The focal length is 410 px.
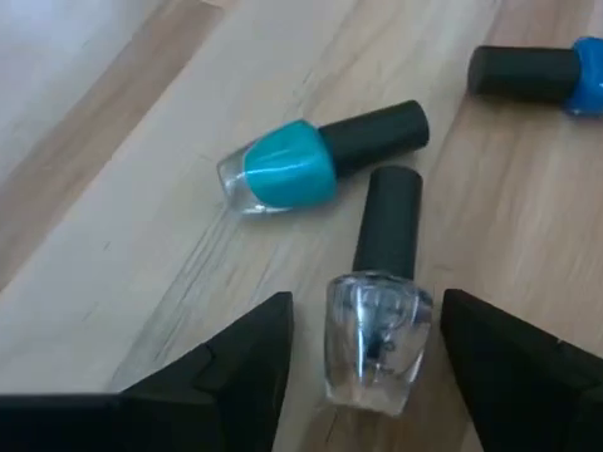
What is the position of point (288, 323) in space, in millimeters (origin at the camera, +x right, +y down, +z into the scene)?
(-3, 23, 96)

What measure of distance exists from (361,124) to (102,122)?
89 millimetres

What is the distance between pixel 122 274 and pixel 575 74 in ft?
0.495

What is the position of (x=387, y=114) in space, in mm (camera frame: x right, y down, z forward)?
(26, -33, 120)

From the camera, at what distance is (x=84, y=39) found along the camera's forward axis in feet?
0.527

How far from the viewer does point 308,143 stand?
0.114m

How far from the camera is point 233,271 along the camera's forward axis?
0.386 ft

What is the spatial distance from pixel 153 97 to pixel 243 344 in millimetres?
106

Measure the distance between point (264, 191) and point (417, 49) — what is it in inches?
3.22

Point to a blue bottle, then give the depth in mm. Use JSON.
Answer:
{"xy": [584, 75], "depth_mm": 120}

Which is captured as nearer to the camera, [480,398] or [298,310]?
[480,398]

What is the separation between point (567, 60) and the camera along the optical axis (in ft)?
0.398

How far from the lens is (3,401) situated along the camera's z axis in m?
0.037

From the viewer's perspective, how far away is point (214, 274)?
0.387 feet

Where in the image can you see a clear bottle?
(372,339)

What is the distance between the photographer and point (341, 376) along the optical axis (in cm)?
9.7

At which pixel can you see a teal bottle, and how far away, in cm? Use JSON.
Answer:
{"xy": [295, 163], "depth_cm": 11.3}

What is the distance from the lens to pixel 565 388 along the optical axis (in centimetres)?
5.6

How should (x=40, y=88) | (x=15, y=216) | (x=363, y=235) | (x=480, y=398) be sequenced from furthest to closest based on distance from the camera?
1. (x=40, y=88)
2. (x=15, y=216)
3. (x=363, y=235)
4. (x=480, y=398)

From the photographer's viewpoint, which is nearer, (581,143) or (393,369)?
(393,369)
